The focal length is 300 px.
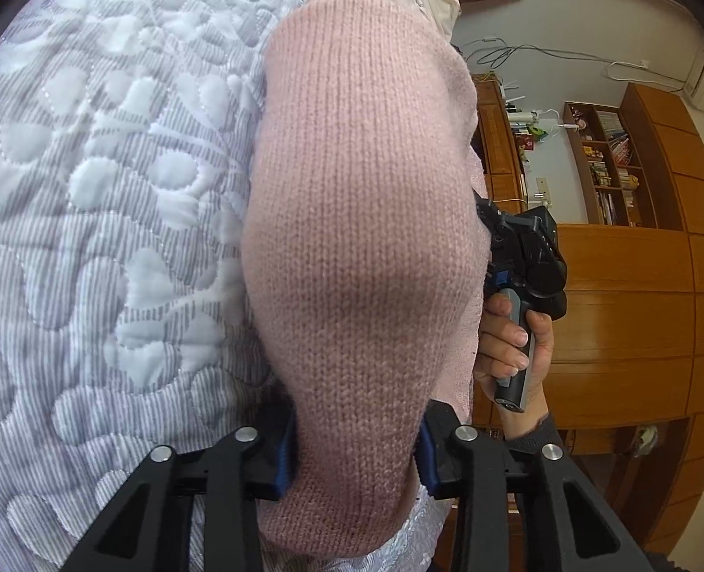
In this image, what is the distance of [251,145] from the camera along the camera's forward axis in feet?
0.40

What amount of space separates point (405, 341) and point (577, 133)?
2.66 m

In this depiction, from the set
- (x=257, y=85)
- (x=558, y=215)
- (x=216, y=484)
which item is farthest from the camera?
(x=558, y=215)

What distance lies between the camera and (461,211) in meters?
0.08

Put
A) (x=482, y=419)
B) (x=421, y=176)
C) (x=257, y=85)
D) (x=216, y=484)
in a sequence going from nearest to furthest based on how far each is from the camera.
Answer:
(x=216, y=484), (x=421, y=176), (x=257, y=85), (x=482, y=419)

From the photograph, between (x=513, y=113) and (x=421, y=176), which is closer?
(x=421, y=176)

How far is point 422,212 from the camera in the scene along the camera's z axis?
0.246ft

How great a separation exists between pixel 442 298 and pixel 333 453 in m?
0.06

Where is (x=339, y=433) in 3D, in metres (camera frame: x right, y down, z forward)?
(-0.004, 0.043, 0.079)

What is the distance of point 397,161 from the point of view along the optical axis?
76 mm

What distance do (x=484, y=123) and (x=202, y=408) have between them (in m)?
2.09

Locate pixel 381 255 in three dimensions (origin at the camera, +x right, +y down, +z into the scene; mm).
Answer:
(7, -8, 74)

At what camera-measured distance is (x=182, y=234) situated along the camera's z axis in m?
0.09

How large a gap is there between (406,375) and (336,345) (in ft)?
0.07

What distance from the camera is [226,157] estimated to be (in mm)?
108

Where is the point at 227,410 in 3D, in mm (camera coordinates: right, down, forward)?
(-48, 48, 99)

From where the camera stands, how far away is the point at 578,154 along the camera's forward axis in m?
1.66

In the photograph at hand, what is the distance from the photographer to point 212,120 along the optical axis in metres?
0.10

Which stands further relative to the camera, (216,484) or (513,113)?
(513,113)

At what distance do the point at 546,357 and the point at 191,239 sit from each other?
32.8cm

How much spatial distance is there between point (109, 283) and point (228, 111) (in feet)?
0.29

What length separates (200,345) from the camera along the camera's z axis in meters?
0.09
